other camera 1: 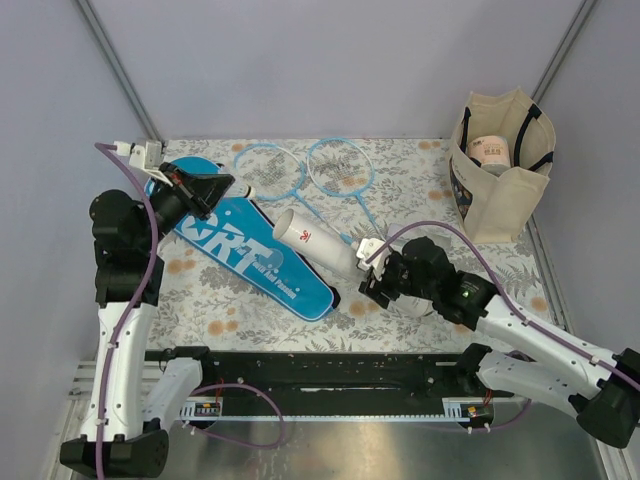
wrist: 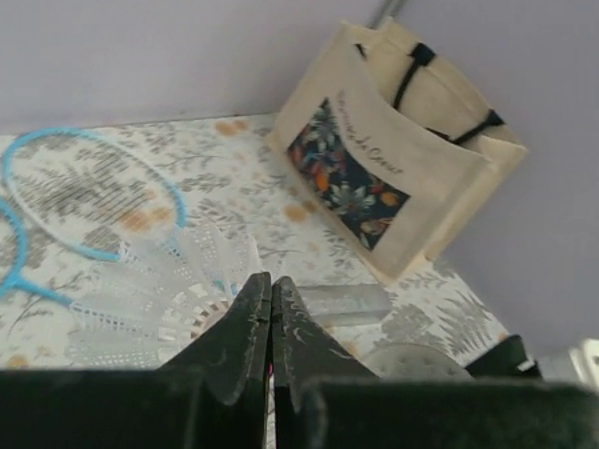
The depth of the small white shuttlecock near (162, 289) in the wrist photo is 0.618 m.
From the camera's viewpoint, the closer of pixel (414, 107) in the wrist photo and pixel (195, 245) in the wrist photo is pixel (195, 245) in the wrist photo.
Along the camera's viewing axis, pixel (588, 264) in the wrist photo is 0.829 m out.
